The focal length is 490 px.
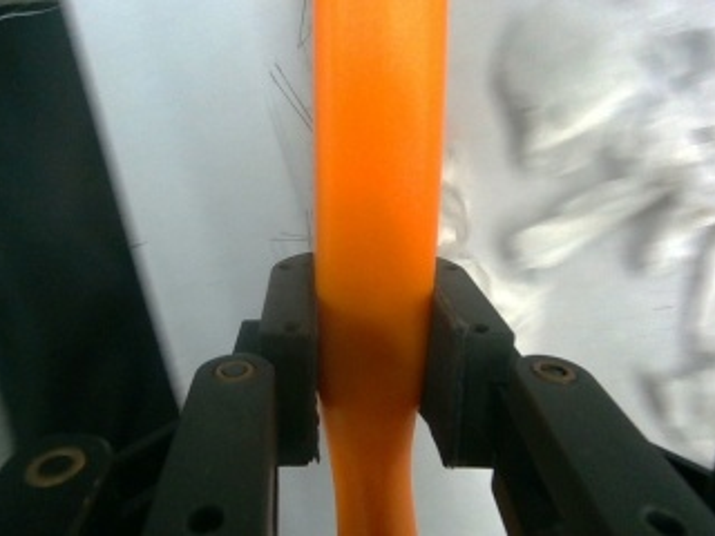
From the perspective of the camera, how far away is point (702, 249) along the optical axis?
0.483 ft

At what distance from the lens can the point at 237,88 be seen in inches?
6.38

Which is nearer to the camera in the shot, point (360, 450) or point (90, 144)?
point (360, 450)

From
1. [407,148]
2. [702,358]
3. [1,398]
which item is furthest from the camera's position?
[1,398]

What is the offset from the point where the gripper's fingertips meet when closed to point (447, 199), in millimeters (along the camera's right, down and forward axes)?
(28, -28, 42)

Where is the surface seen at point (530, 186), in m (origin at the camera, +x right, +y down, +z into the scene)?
(0.052, -0.025, 0.151)

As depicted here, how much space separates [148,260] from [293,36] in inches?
3.58

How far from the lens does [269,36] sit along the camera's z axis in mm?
161

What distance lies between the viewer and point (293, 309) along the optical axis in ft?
0.274

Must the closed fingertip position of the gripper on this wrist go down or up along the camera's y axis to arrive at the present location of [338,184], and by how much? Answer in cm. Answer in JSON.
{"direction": "up", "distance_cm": 2.1}

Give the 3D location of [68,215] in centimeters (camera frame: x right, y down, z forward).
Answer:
(-15.4, -2.8, 24.7)

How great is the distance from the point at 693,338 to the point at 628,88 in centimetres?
7.6

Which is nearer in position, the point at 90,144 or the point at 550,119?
the point at 550,119

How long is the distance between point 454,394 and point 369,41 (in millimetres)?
58

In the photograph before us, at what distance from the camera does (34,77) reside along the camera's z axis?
0.258m

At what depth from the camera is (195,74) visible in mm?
164

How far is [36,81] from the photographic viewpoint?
0.258m

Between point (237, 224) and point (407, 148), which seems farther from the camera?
point (237, 224)

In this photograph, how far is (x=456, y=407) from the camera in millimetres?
79

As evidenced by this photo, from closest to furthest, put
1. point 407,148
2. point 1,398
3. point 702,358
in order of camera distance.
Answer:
point 407,148 → point 702,358 → point 1,398

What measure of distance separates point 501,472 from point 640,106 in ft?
0.403

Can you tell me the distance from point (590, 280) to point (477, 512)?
0.261 feet

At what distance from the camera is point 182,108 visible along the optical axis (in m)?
0.164

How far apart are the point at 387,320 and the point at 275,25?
0.397ft

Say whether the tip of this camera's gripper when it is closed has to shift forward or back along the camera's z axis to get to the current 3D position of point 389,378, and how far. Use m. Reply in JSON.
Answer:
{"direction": "back", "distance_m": 0.022}

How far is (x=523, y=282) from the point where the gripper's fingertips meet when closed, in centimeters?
6.4

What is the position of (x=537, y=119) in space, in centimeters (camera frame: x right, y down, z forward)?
(5.4, -4.5, 15.2)
